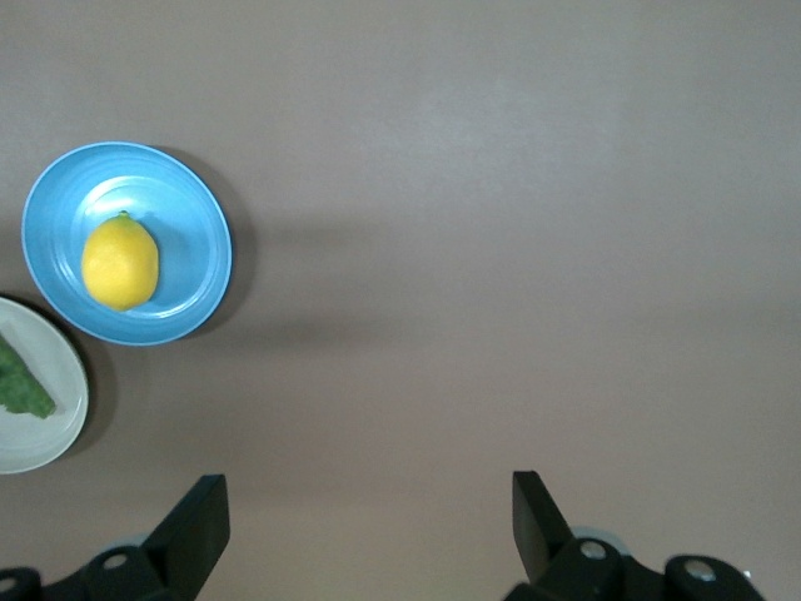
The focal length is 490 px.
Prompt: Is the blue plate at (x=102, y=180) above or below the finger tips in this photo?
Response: Above.

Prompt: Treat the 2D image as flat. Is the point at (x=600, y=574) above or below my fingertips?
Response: Below.

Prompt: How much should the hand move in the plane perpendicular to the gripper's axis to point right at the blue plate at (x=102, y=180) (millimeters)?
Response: Left: 278 mm, up: 142 mm.

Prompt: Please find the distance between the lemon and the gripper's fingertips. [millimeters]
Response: ~377 mm.

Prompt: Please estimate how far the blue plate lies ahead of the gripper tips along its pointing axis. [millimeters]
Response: ~323 mm.

